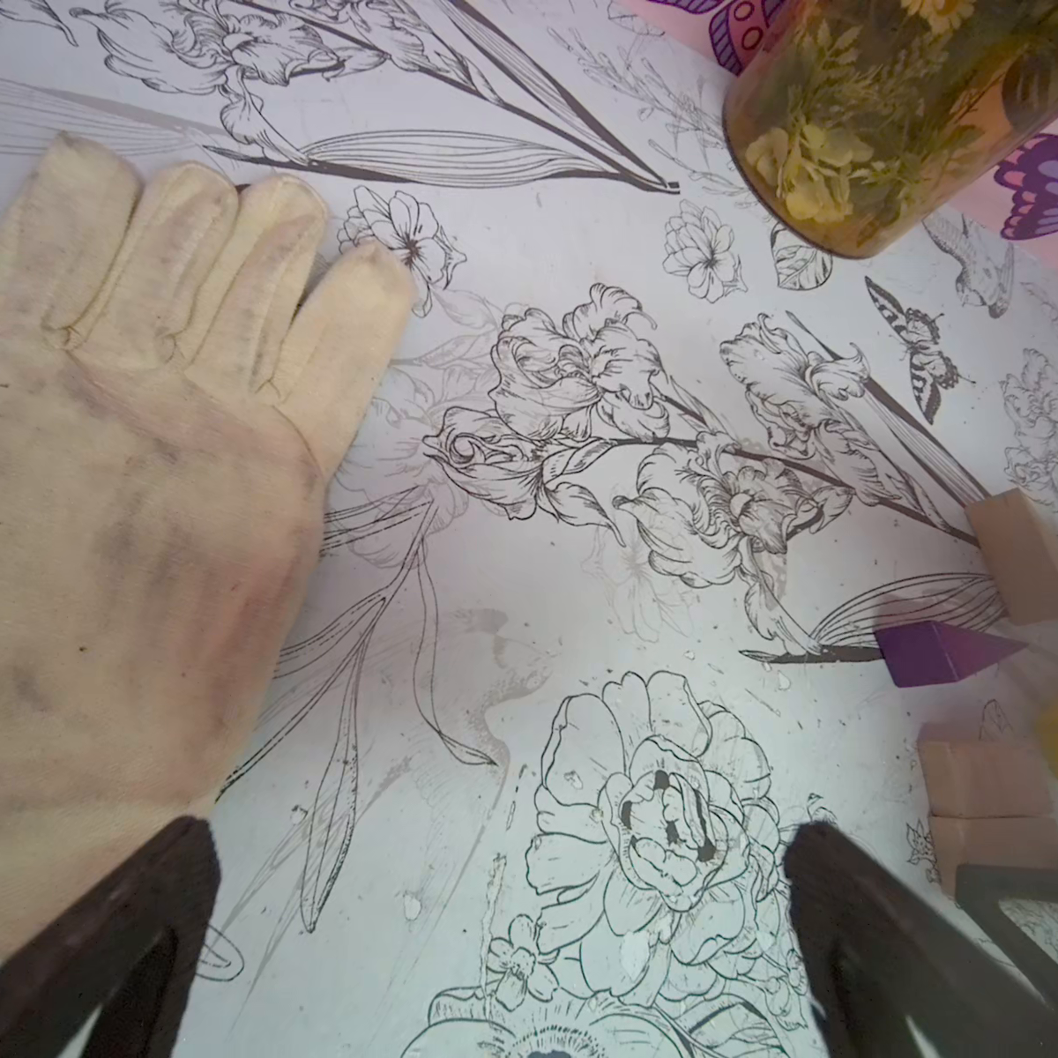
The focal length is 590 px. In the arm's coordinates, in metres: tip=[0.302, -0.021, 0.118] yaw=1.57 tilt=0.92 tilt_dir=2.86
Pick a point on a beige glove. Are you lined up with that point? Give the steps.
Beige glove: pixel (7, 568)
Where the gripper would land if it went straight down: (387, 821)
Gap right in the image ≈ -0.116 m
Gap up in the image ≈ 0.065 m
Image right, in the arm's axes = (cos(yaw), sin(yaw)) = (cos(1.57), sin(1.57)) = (0.001, 1.000)
Image up, in the arm's axes = (-sin(yaw), cos(yaw)) = (-1.000, 0.001)
Move = gap right × image right + gap up × image up = -0.116 × (0.001, 1.000) + 0.065 × (-1.000, 0.001) = (-0.065, -0.116) m
New position = tip + move = (0.302, -0.021) + (-0.065, -0.116) = (0.237, -0.137) m
Length of the move = √((-0.065)² + (-0.116)²) = 0.133 m
Lined up (within 0.02 m)? 0.133 ≥ 0.02, so no
